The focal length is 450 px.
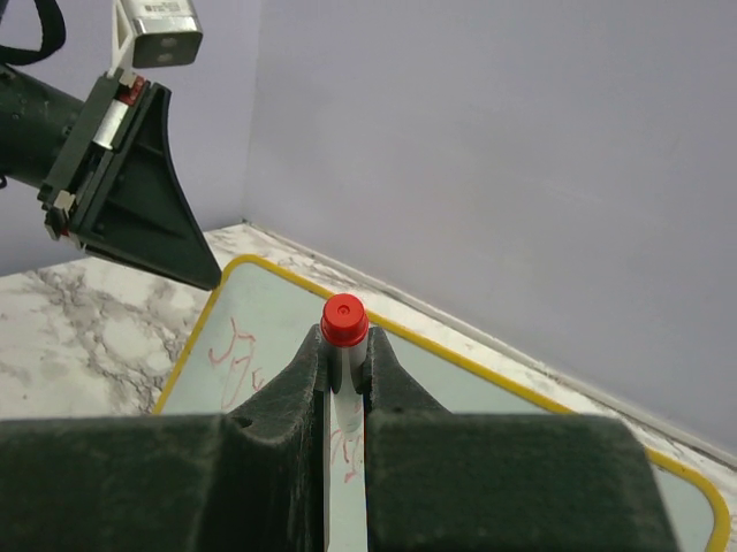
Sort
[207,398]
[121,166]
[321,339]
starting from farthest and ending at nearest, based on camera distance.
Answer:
[207,398] > [121,166] > [321,339]

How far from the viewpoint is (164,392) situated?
11.78 inches

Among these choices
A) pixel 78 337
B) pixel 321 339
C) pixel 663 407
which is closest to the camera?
pixel 321 339

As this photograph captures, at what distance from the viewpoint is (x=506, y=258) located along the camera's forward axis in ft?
2.143

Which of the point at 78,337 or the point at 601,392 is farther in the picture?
the point at 601,392

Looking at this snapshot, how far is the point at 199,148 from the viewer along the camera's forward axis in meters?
0.770

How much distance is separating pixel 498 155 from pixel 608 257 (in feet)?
0.653

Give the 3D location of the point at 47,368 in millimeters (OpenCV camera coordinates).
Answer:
(-314, 86, 431)

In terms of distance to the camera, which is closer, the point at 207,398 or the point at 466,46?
the point at 207,398

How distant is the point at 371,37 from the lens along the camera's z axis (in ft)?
2.219

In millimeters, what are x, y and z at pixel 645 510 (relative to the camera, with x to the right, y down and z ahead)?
(18, 16, 30)

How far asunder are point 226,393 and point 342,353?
0.205 meters

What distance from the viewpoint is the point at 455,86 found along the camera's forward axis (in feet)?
2.067

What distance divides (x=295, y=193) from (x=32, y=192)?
0.393 metres

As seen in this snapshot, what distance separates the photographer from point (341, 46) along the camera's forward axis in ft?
2.318

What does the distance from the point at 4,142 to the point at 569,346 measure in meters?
0.643

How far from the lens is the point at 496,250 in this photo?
658mm

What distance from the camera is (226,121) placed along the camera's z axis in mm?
791

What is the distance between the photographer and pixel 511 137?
0.608m

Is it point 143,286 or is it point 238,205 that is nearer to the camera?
point 143,286

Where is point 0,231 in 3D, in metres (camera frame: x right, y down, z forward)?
(-0.471, -0.060, 0.564)

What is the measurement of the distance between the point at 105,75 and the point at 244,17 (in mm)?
593

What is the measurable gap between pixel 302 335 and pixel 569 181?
458 millimetres
